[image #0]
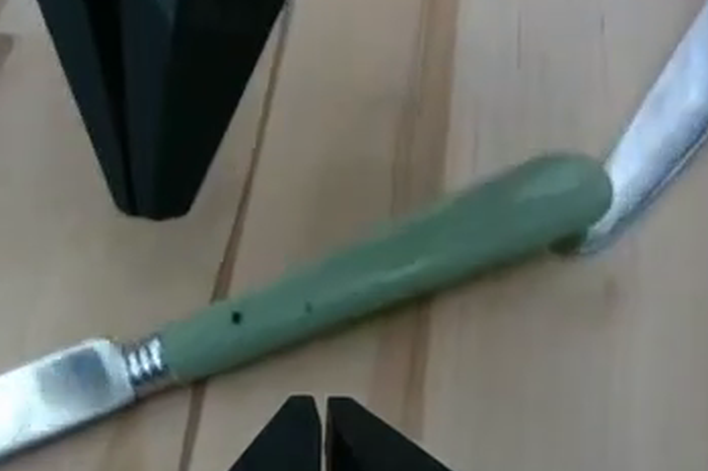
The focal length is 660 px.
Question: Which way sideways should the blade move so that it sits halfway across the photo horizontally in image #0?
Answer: right

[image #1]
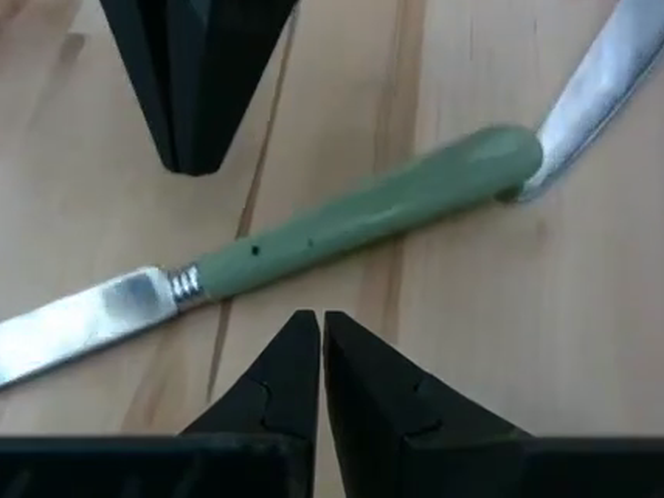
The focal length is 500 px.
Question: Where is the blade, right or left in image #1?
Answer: left

